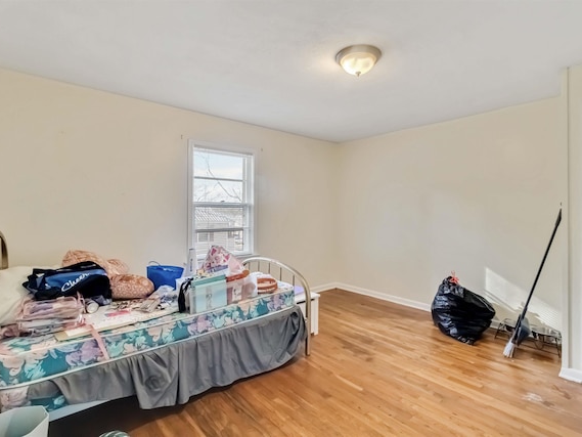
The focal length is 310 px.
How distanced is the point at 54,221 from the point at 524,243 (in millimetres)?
4573

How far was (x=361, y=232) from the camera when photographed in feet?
15.7

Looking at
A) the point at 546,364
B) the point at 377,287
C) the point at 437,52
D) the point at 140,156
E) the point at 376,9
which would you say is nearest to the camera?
the point at 376,9

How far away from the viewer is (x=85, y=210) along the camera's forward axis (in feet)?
9.71

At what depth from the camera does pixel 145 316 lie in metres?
2.03

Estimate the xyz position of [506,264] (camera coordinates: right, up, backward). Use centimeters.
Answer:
(237, -50, -327)

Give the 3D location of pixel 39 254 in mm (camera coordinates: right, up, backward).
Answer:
(-2165, -309, -2751)

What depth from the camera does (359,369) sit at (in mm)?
2534

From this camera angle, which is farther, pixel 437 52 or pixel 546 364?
pixel 546 364

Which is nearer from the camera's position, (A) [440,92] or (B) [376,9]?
(B) [376,9]

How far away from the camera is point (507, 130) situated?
10.6 ft

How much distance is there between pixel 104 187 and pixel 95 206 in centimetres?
20

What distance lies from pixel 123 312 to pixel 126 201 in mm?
1458

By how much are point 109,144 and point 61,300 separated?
1.71m

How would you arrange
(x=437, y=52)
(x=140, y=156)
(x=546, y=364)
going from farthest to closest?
(x=140, y=156) > (x=546, y=364) > (x=437, y=52)

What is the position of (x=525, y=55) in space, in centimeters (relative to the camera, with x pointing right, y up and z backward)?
(170, 118, -216)

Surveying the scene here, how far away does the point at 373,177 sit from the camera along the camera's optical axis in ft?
15.1

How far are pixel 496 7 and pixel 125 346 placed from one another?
9.39ft

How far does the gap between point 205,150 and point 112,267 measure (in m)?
1.69

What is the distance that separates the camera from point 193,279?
2227 millimetres

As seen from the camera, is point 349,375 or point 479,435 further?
point 349,375

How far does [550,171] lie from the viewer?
294 cm

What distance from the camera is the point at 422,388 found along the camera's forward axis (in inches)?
88.7
